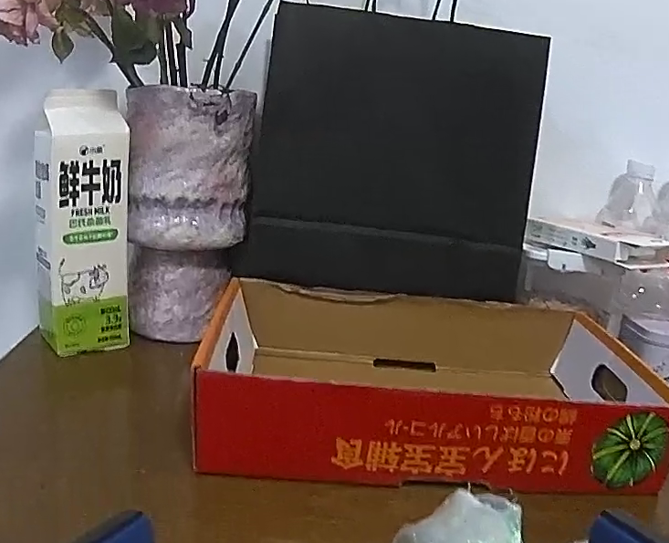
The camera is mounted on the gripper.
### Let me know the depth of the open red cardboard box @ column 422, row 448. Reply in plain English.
It's 40.8 cm away.

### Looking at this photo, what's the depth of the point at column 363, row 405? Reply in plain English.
That's 39.9 cm.

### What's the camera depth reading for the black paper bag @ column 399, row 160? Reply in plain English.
61.0 cm or so.

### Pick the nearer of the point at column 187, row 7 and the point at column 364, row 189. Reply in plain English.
The point at column 187, row 7 is nearer the lens.

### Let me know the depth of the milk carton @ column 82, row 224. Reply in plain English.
It's roughly 56.4 cm from the lens.

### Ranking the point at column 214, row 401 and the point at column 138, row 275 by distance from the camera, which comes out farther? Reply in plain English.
The point at column 138, row 275 is the more distant one.

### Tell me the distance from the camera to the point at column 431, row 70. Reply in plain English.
Its depth is about 59.4 cm.

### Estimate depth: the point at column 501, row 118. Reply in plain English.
About 59.7 cm from the camera.

